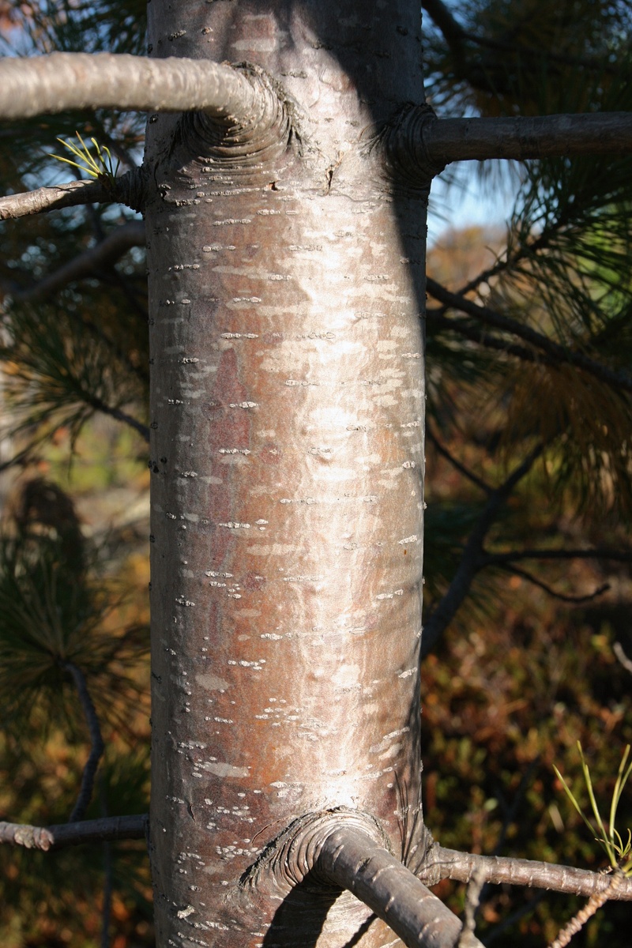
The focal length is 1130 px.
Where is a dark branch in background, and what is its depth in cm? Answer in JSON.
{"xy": [473, 556], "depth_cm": 82.8}
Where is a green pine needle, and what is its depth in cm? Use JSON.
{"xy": [90, 159], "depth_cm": 51.8}
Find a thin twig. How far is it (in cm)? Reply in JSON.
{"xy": [93, 741], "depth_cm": 63.8}
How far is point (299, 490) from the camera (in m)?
0.480
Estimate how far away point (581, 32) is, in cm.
87.6
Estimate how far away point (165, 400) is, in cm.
49.8
